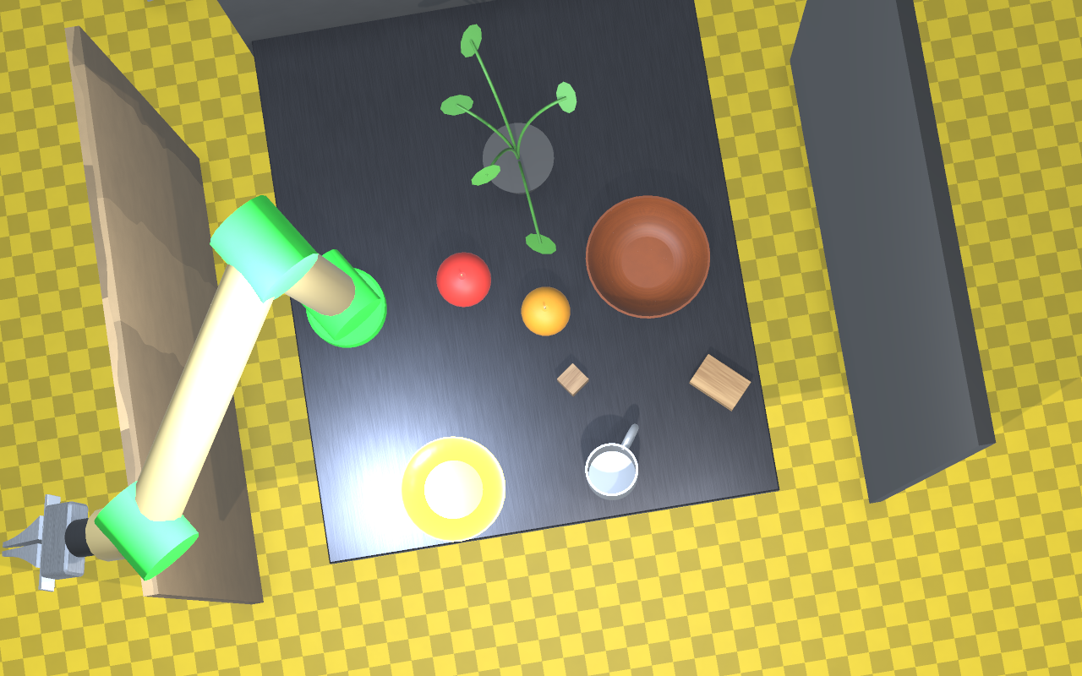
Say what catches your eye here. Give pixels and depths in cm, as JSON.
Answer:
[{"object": "block", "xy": [719, 382], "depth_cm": 315.7}, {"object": "bowl", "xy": [647, 257], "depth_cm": 320.1}]

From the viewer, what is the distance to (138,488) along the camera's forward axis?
2.665 metres

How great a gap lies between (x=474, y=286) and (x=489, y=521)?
31.6 centimetres

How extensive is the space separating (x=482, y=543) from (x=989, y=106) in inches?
44.49

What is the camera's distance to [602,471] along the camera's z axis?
316.7 cm

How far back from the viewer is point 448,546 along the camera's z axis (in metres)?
3.909

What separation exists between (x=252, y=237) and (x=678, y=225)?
0.805 meters

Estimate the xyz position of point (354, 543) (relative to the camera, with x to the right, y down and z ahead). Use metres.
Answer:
(-0.252, 0.278, 3.171)

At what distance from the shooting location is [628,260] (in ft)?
10.502

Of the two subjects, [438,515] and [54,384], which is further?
[54,384]

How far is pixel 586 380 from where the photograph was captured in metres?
3.156

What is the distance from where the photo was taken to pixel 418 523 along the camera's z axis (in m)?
3.155

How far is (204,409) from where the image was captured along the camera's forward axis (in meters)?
2.622

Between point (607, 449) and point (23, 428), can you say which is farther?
point (23, 428)

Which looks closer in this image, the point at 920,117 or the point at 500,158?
the point at 920,117

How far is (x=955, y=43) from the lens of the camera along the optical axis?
3983 mm

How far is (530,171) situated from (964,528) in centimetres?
116.3

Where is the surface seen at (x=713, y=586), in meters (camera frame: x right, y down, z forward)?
(0.286, 0.411, 3.885)
